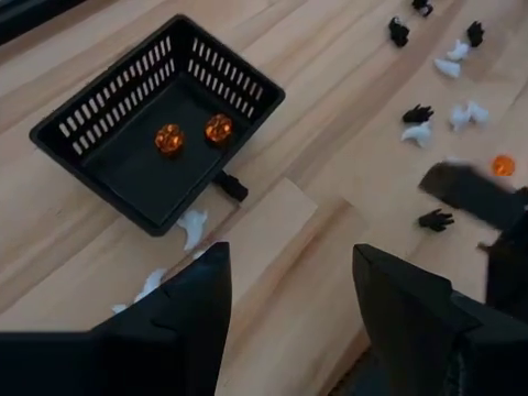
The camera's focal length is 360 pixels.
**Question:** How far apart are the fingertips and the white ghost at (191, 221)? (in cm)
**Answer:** About 19.3cm straight-line.

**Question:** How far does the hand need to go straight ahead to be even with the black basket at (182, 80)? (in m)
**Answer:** 0.253m ahead.

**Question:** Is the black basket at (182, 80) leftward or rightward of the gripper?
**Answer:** left

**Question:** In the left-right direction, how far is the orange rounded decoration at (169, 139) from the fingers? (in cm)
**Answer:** Roughly 9.3cm to the left.

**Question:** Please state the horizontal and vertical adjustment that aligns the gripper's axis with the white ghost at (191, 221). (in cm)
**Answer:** Move the gripper 7.3cm to the left and 5.8cm down.

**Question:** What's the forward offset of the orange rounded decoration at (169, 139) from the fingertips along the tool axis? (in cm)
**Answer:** The orange rounded decoration at (169, 139): 20.0cm.

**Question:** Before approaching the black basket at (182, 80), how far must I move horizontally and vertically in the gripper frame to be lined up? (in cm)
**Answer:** It's 9.2cm to the left and 4.8cm up.

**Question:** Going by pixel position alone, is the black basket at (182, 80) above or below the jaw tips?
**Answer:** The black basket at (182, 80) appears above the jaw tips in the image.

